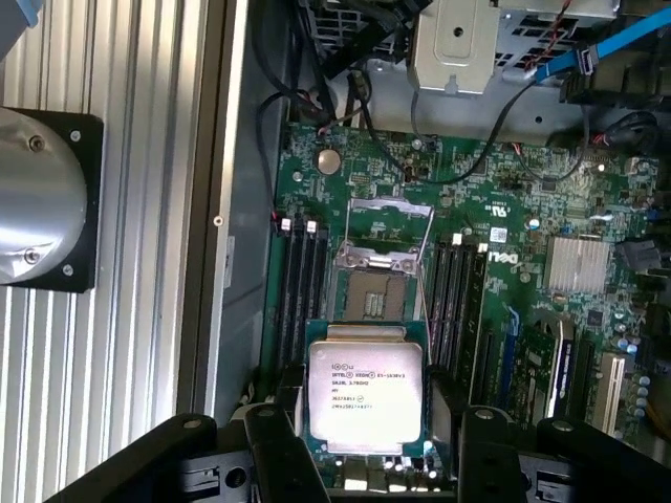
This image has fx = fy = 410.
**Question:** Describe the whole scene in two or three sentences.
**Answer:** An opened computer case shows a green circuit board with black slots, cables and a silver heatsink. A square processor with printed text is at the gripper, just in front of an open socket with its metal frame raised. A ridged metallic surface and a rounded silver part on a black plate are on the left.

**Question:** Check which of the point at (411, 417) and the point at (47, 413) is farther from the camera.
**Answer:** point at (47, 413)

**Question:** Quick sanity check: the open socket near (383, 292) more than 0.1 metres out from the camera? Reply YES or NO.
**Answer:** YES.

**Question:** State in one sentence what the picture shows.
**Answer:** A black gripper is positioned with a computer processor above a green motherboard inside an open case.

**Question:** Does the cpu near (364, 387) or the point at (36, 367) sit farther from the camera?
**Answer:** point at (36, 367)

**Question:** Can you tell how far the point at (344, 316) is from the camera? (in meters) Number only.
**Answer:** 0.344

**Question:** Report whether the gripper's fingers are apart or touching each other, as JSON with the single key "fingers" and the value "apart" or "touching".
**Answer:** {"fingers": "apart"}

